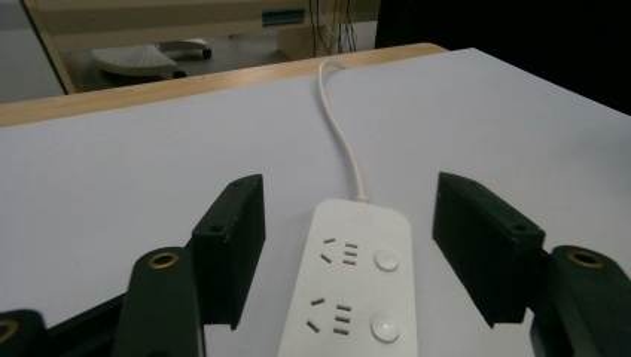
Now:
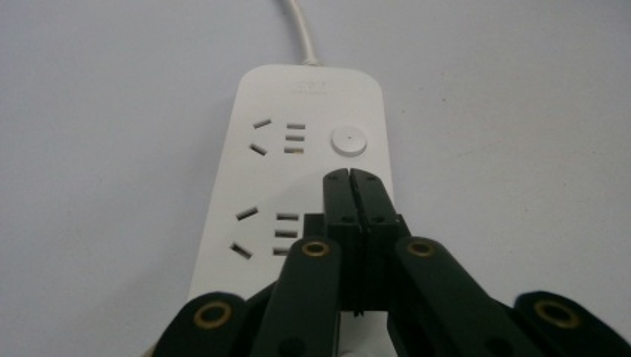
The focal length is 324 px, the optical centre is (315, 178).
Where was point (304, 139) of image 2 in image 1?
[356, 255]
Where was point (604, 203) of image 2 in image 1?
hidden
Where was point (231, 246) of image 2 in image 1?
[306, 322]
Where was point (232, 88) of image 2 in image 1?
[302, 207]
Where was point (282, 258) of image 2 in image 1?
[338, 335]
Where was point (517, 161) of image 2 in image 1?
hidden
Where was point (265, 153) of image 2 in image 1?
[330, 262]
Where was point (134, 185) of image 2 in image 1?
hidden
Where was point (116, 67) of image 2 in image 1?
[223, 181]
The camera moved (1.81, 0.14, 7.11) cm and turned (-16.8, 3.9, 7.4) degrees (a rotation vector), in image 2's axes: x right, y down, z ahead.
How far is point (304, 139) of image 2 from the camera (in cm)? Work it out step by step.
In image 1: (356, 255)
Lens distortion: small
With the camera's turn undone = (356, 255) rotated by (16.8, -3.9, -7.4) degrees = (336, 154)
Shift in x = 336 - 304 = 32 px
Pixels from centre = 336 - 315 = 21 px
Depth = (focal length * move right - pixels from centre * move ahead) / shift = (324 * 1.81 - 21 * 7.11) / 32 = (586.44 - 149.31) / 32 = 437.13 / 32 = 13.7 cm
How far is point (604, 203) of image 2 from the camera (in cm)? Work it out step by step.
In image 1: hidden, so can't triangulate
Depth by eye ~ 15.9 cm
